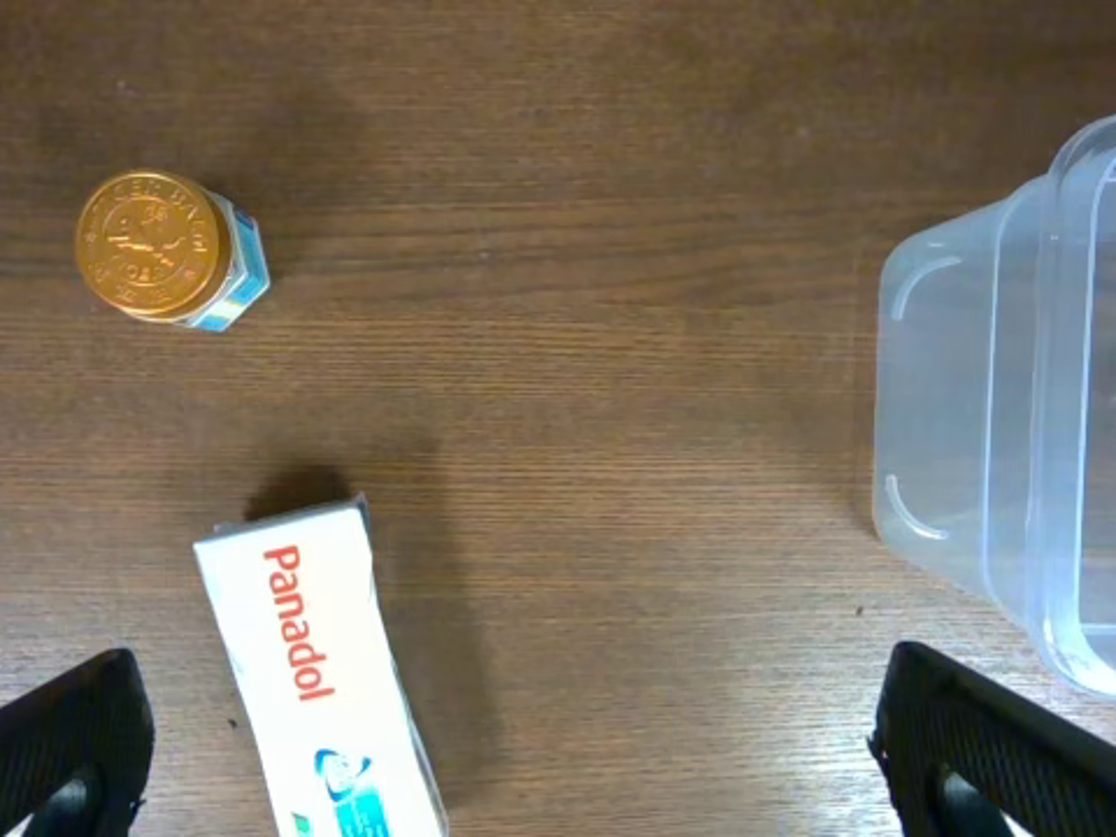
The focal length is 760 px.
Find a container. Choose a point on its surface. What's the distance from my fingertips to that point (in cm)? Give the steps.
Where the fingertips would meet: at (514, 688), depth ≈ 9.5 cm
Container: at (1068, 405), depth ≈ 16.7 cm
Ahead = object depth - fingertip depth = 16.7 - 9.5 = 7.2 cm
Right of the fingertips ≈ 12.3 cm
Down from the fingertips ≈ -3.7 cm
Straight-line distance = √(ahead² + right² + down²) = √(7.2² + 12.3² + (-3.7)²) = 14.7 cm
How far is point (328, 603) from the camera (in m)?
0.23
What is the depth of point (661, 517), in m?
0.26
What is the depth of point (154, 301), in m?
0.20
